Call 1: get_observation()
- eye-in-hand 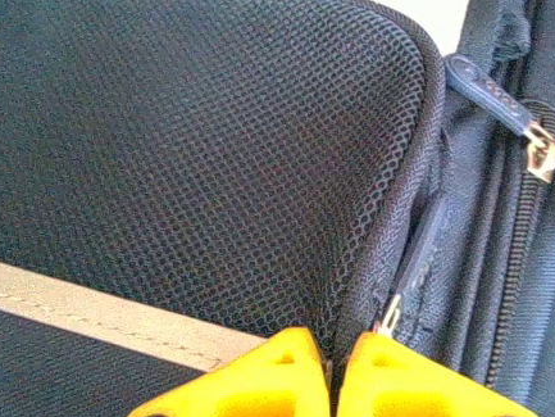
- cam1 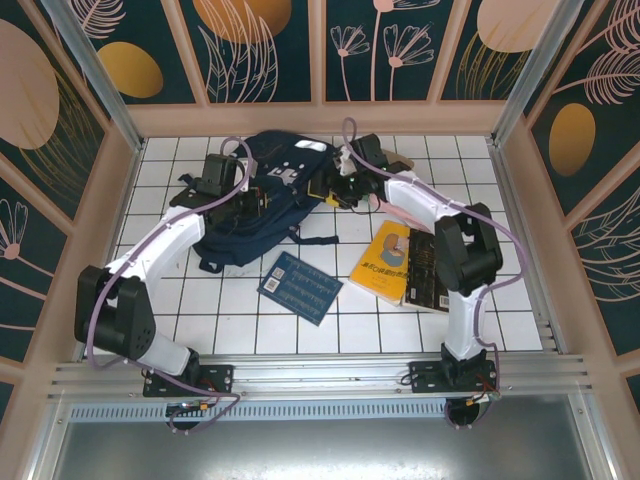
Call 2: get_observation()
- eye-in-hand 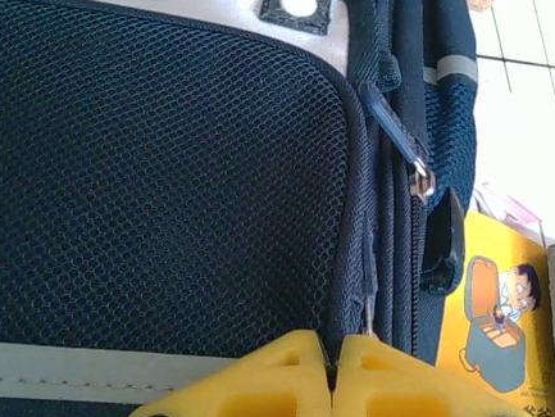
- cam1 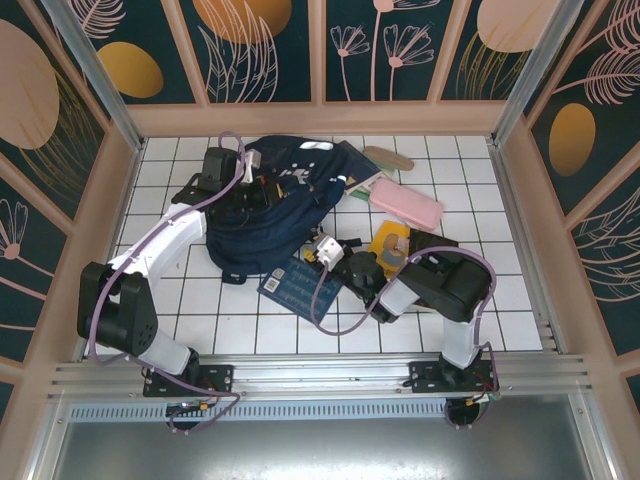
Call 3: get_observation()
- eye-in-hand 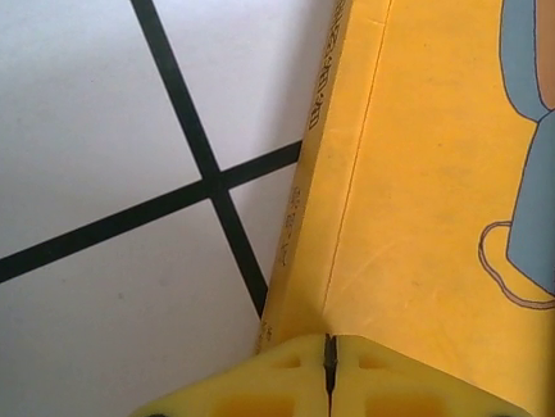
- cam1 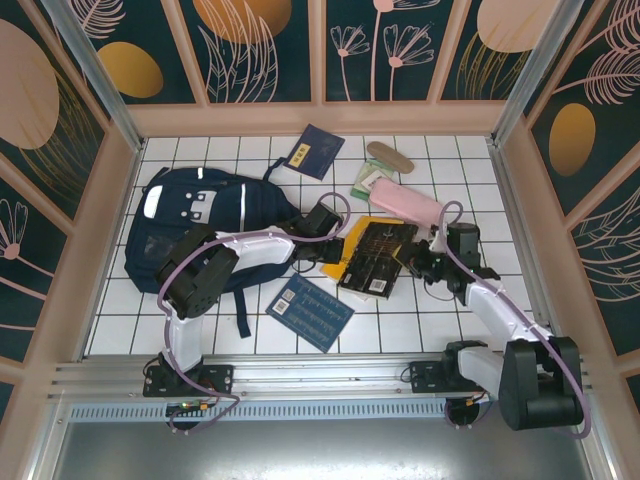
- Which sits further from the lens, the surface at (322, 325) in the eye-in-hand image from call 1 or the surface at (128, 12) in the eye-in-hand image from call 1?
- The surface at (128, 12) in the eye-in-hand image from call 1.
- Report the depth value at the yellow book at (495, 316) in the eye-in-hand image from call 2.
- 38.8 cm.
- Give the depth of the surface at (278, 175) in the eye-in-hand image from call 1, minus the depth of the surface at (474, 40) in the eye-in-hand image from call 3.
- 2.1 cm.
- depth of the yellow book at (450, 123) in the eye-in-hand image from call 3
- 10.3 cm.
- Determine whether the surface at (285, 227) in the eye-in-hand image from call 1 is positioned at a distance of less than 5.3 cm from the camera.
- No.
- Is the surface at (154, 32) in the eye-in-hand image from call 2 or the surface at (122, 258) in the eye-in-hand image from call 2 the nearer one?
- The surface at (122, 258) in the eye-in-hand image from call 2.
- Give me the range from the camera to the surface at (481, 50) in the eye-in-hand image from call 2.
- 48.4 cm.
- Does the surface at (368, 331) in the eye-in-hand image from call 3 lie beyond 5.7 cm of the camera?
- Yes.
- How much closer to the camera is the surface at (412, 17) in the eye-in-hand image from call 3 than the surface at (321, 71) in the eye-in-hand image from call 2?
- 3.7 cm.
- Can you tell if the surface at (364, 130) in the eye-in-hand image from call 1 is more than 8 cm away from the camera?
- Yes.
